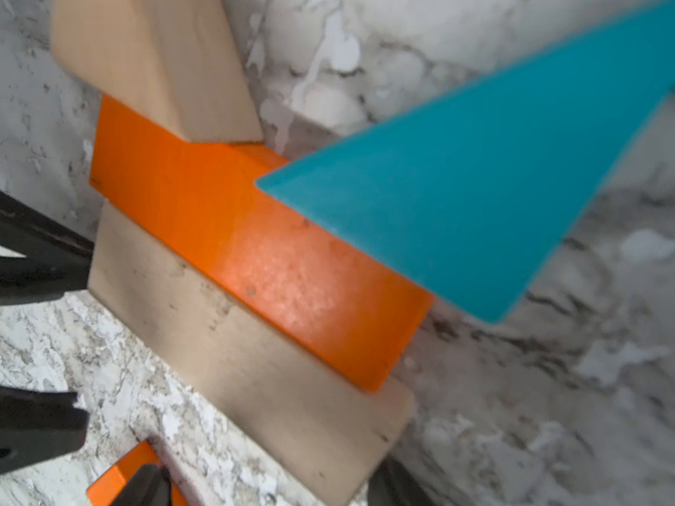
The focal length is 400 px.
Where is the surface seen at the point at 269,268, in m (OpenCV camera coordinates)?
(-0.013, 0.003, 0.074)

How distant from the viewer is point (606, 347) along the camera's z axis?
0.079 metres

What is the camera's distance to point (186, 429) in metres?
0.122

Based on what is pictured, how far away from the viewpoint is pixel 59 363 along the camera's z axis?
14.2 cm

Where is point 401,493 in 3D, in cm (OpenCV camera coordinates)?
(1.1, 4.3, 7.8)

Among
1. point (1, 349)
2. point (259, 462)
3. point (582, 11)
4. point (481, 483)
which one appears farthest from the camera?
point (1, 349)

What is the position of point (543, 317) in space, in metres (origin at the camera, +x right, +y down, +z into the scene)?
(0.036, 0.011, 0.082)

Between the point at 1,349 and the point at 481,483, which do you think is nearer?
the point at 481,483

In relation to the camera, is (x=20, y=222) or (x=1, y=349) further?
(x=1, y=349)

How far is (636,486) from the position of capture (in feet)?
0.270

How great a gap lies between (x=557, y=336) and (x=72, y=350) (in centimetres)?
15.4

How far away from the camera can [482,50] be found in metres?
0.076

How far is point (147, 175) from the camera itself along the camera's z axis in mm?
79

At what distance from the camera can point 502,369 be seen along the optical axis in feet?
0.282

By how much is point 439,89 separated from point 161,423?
12.2 centimetres

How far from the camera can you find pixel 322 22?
0.083m

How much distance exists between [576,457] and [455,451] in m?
0.021

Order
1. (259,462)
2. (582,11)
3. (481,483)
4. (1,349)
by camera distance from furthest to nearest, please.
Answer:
(1,349) → (259,462) → (481,483) → (582,11)

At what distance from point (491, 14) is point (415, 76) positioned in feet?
0.046

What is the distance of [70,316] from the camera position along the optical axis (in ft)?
0.437

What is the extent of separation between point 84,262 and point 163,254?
0.034 m

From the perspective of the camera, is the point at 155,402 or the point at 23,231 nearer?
the point at 23,231

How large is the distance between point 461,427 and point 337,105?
0.225 feet
